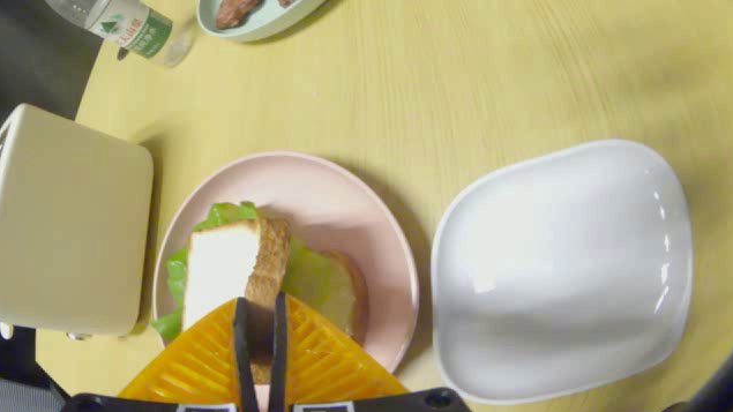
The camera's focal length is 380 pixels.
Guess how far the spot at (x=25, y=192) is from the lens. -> roughly 0.207 m
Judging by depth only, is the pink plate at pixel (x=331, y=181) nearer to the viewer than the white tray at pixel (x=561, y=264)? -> no
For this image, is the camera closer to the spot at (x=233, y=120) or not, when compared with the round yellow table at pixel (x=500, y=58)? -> no
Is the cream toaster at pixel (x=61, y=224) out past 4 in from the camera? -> yes
